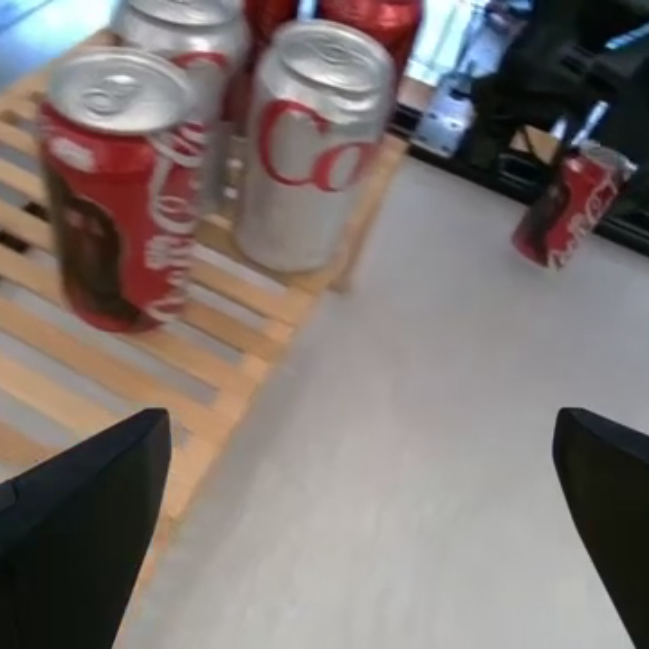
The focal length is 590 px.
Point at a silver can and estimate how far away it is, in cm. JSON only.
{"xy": [319, 109], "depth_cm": 25.0}
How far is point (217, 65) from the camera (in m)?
0.265
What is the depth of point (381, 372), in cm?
52.5
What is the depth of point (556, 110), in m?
0.602
